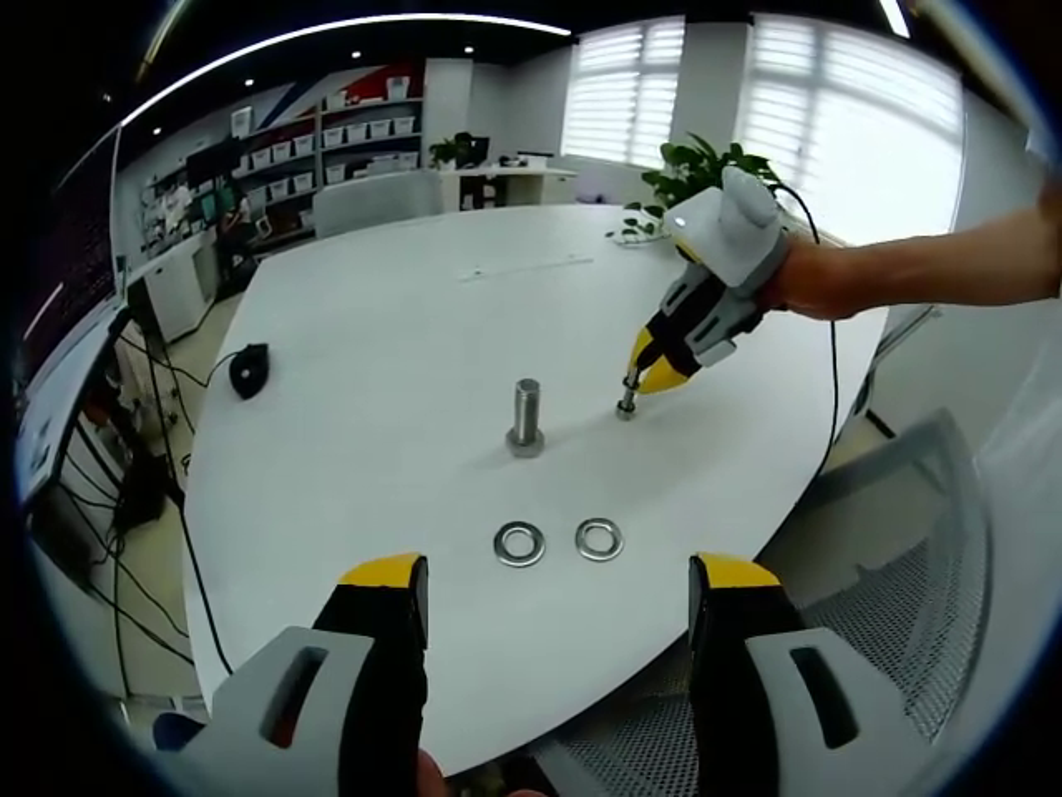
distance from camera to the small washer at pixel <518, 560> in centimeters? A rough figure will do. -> 23cm
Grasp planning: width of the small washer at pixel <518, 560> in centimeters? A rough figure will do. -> 4cm
